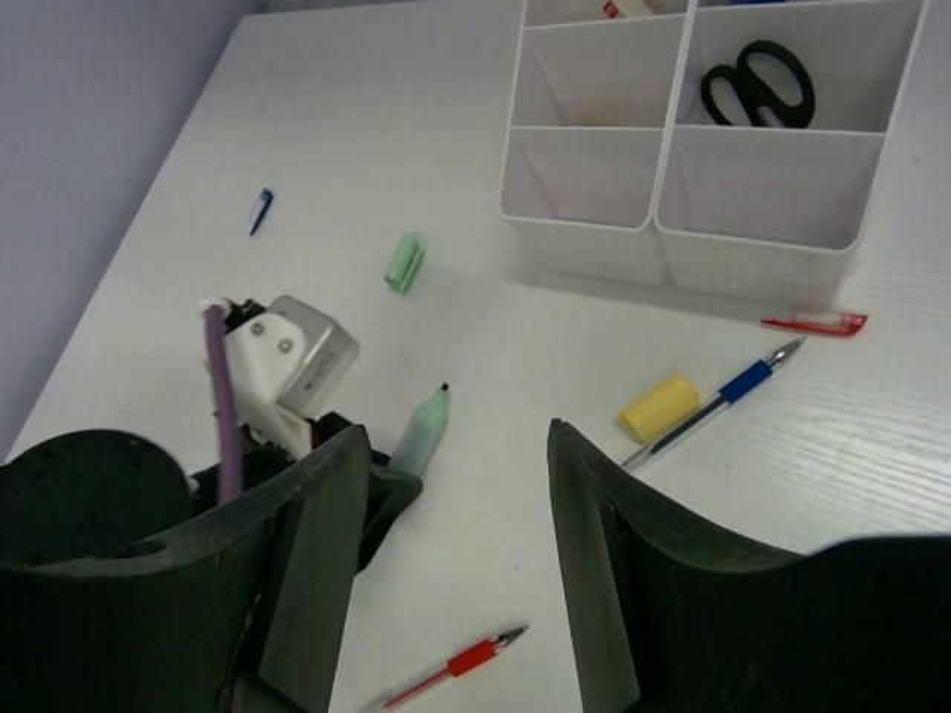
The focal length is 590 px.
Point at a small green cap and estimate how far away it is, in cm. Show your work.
Pixel: (407, 259)
Edges: (392, 290), (417, 234)
Size in the image = √((417 - 392)² + (290 - 234)²) = 61 px
True size ≈ 4.6 cm
Depth = focal length × true size / size in the image = 590 × 4.6 / 61 = 44.5 cm
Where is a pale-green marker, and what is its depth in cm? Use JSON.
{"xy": [424, 431], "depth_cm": 40.3}
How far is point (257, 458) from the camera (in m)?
0.277
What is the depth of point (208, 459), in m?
0.487
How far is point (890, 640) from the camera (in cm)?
3.1
